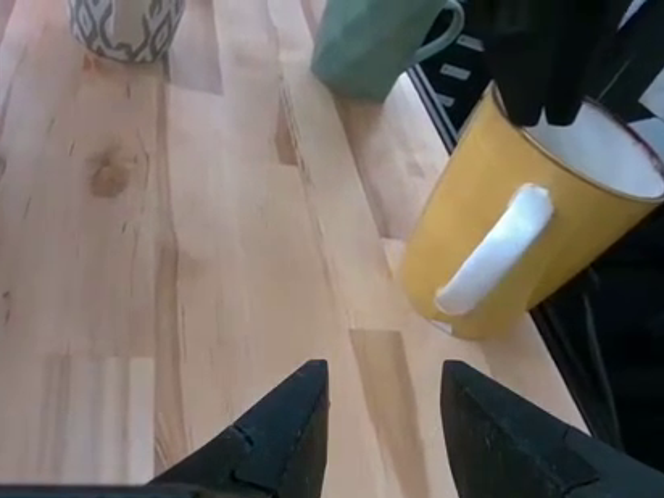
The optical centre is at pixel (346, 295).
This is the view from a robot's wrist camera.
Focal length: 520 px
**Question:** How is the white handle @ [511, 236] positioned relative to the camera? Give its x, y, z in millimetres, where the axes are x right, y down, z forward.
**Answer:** (68, -24, 213)

